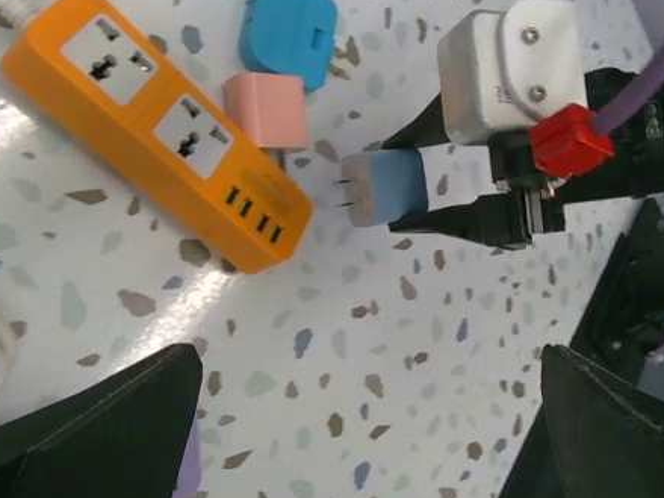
Along the approach direction, how far is the pink block @ x=263, y=102 past the fingertips in cm? Roughly is fine. Answer in JSON. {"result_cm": 20}
Must the end effector translate rightward to align with the orange power strip @ x=79, y=61? Answer in JSON. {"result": false}
Please report the distance between the lens and the orange power strip @ x=79, y=61. Use cm. Roughly is fine. Answer in JSON. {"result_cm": 26}
How much left-right adjustment before the fingers are lined up with the pink block @ x=263, y=102 in cm? Roughly is fine. Answer in JSON. Use signs: + is right. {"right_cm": -7}
